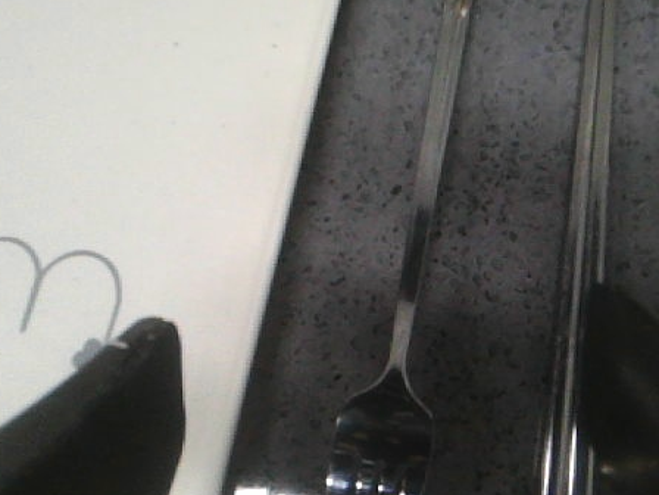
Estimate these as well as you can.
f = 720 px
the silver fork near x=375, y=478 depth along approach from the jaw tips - 4.4cm
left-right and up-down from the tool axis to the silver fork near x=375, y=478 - left 0.3cm, down 6.4cm
